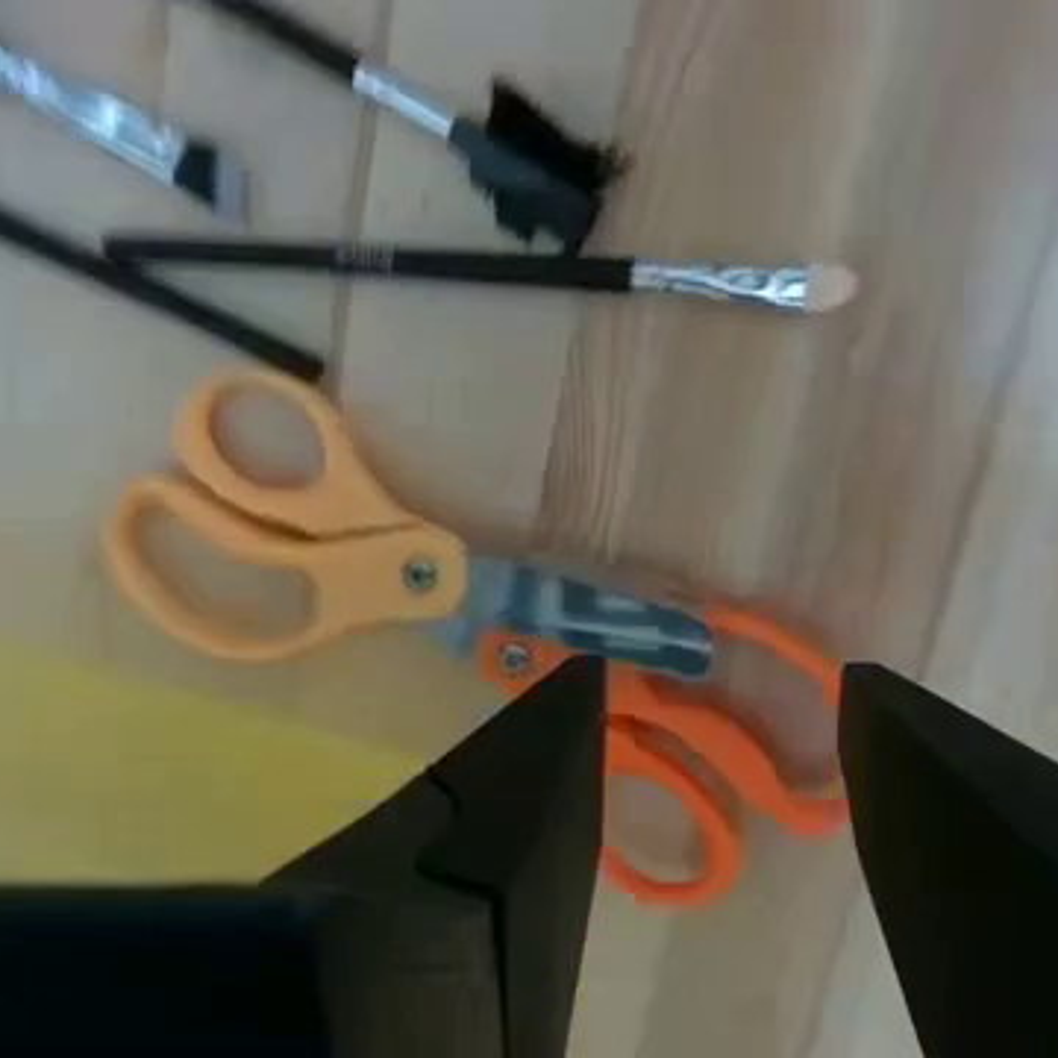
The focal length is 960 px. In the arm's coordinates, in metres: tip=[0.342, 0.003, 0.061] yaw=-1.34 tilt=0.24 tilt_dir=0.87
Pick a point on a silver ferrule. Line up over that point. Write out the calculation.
Silver ferrule: at (774, 289)
Where the gripper would land: (751, 569)
Error right in the image ~ 0.003 m
Error up in the image ~ 0.051 m
Image right, in the arm's axes = (cos(yaw), sin(yaw)) = (cos(-1.34), sin(-1.34)) = (0.229, -0.973)
Image up, in the arm's axes = (-sin(yaw), cos(yaw)) = (0.973, 0.229)
Move = error right * image right + error up * image up = 0.003 * (0.229, -0.973) + 0.051 * (0.973, 0.229) = (0.050, 0.009) m
Goal = tip + move = (0.342, 0.003) + (0.050, 0.009) = (0.392, 0.012) m
Distance to move = sqrt(0.050**2 + 0.009**2) = 0.051 m
Lined up already (within 0.02 m)? 0.051 >= 0.02, so no
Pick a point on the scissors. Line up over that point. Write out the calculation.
Scissors: at (521, 615)
Where the gripper would land: (751, 569)
Error right in the image ~ -0.044 m
Error up in the image ~ -0.010 m
Image right, in the arm's axes = (cos(yaw), sin(yaw)) = (cos(-1.34), sin(-1.34)) = (0.229, -0.973)
Image up, in the arm's axes = (-sin(yaw), cos(yaw)) = (0.973, 0.229)
Move = error right * image right + error up * image up = -0.044 * (0.229, -0.973) + (-0.010) * (0.973, 0.229) = (-0.020, 0.041) m
Goal = tip + move = (0.342, 0.003) + (-0.020, 0.041) = (0.322, 0.044) m
Distance to move = sqrt((-0.020)**2 + 0.041**2) = 0.046 m
Lined up already (within 0.02 m)? 0.046 >= 0.02, so no
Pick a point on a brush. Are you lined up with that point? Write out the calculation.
Brush: at (180, 160)
Where the gripper would land: (751, 569)
Error right in the image ~ -0.110 m
Error up in the image ~ 0.076 m
Image right, in the arm's axes = (cos(yaw), sin(yaw)) = (cos(-1.34), sin(-1.34)) = (0.229, -0.973)
Image up, in the arm's axes = (-sin(yaw), cos(yaw)) = (0.973, 0.229)
Move = error right * image right + error up * image up = -0.110 * (0.229, -0.973) + 0.076 * (0.973, 0.229) = (0.049, 0.124) m
Goal = tip + move = (0.342, 0.003) + (0.049, 0.124) = (0.391, 0.127) m
Distance to move = sqrt(0.049**2 + 0.124**2) = 0.133 m
Lined up (within 0.02 m)? 0.133 >= 0.02, so no
